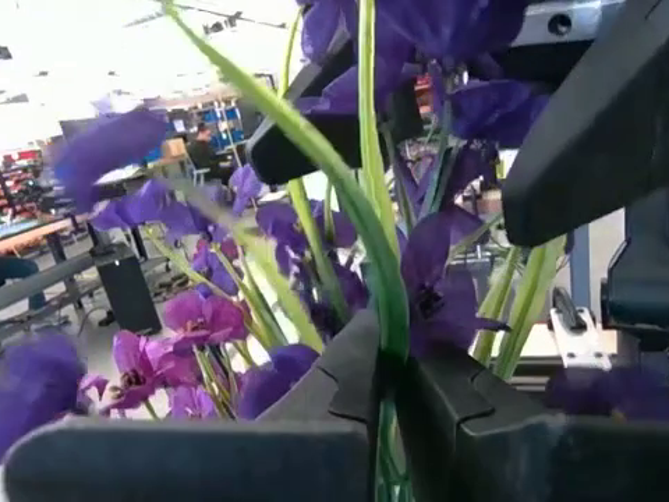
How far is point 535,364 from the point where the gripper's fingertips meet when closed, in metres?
0.509

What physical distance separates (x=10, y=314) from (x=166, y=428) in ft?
12.745

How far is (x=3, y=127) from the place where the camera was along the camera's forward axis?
3.949m

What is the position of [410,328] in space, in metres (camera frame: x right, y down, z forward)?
(0.015, 0.015, 0.090)

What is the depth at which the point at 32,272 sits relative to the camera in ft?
10.672

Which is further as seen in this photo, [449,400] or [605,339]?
[605,339]

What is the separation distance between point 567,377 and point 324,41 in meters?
0.516

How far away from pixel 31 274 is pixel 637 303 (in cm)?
374.3

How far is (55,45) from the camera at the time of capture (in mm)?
3933

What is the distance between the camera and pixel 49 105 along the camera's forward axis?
400.1 centimetres

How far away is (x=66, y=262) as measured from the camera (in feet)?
11.049

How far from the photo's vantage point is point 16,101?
394.3cm

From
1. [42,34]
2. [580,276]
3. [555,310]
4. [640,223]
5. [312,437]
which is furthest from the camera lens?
[42,34]

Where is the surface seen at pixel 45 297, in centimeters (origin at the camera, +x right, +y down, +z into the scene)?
(-214.3, 34.7, 338.5)

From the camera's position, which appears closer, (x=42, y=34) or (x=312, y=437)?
(x=312, y=437)

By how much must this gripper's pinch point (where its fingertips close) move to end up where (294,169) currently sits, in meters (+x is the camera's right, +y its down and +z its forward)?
(-0.023, -0.040, 0.005)

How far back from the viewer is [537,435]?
4.1 centimetres

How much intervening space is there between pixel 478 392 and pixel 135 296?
11.156ft

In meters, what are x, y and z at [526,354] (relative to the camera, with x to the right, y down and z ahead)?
(0.245, 0.133, 0.567)

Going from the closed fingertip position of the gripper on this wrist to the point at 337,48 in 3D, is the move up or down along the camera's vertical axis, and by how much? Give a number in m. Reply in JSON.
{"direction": "up", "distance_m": 0.074}

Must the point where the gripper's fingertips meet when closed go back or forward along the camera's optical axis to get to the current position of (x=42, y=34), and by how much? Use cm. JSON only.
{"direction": "forward", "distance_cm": 378.3}

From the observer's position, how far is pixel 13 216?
11.143 feet

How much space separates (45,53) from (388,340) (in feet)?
16.019

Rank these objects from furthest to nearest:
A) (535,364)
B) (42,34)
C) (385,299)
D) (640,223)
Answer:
(42,34)
(535,364)
(640,223)
(385,299)

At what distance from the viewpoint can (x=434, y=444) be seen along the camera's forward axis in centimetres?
7.0

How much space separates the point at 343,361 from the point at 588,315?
0.629m

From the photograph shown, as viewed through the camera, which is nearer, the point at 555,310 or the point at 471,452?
the point at 471,452
